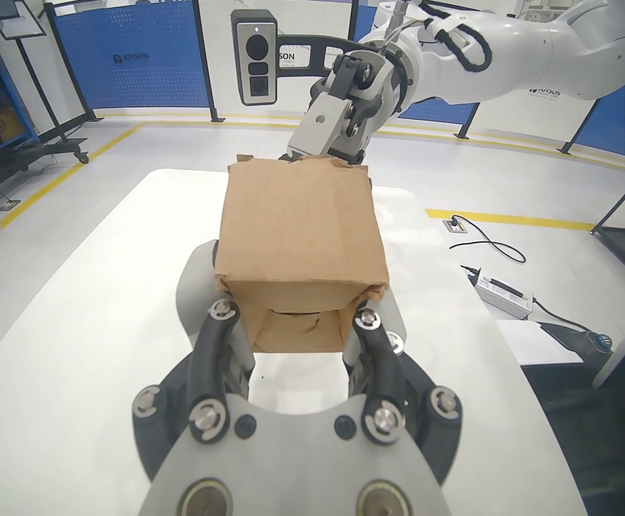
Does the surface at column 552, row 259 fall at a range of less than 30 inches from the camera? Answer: no
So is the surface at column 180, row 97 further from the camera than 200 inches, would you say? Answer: no
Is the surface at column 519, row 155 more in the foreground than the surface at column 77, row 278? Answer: no
